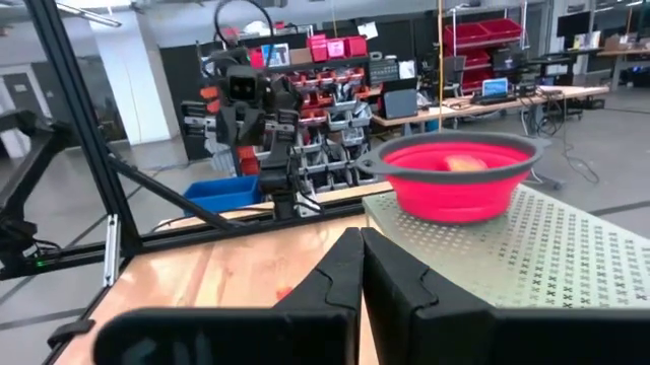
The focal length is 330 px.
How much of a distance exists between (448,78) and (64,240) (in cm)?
432.8

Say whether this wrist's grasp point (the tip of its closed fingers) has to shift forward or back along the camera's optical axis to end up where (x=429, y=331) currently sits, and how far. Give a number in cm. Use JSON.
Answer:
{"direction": "back", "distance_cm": 5.9}

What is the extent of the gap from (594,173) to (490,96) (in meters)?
1.267

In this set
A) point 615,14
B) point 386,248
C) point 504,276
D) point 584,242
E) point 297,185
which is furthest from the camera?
point 615,14

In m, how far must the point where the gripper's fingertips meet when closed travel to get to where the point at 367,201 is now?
0.395

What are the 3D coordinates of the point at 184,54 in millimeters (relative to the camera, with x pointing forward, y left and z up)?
(4536, 1994, 1811)

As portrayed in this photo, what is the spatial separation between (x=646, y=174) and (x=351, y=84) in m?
2.606

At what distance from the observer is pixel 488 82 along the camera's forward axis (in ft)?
8.571

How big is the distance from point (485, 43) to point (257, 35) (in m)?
3.297

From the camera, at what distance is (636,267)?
0.941 ft

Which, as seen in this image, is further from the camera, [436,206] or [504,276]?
[436,206]

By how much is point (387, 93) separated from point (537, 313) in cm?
243.4

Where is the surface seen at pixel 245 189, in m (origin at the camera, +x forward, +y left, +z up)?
(2.602, 0.650, -0.044)

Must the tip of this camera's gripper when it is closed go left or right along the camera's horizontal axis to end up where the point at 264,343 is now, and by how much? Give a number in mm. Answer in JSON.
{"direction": "left", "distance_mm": 17}

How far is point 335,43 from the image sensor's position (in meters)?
2.289

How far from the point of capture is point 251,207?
921mm

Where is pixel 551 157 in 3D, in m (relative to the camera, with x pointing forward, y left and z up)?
(3.367, -2.342, 0.270)

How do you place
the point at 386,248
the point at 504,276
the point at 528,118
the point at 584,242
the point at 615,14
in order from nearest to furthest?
the point at 386,248 → the point at 504,276 → the point at 584,242 → the point at 528,118 → the point at 615,14

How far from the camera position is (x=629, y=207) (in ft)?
7.555

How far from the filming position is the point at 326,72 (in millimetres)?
2355

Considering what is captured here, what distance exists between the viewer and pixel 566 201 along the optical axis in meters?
2.485

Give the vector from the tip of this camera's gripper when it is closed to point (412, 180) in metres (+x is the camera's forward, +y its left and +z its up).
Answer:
(0.258, -0.086, 0.021)

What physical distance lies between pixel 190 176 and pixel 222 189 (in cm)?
158.7

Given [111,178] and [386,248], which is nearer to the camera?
[386,248]

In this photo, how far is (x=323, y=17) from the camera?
4914 millimetres

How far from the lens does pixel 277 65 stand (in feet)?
7.640

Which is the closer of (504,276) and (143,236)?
(504,276)
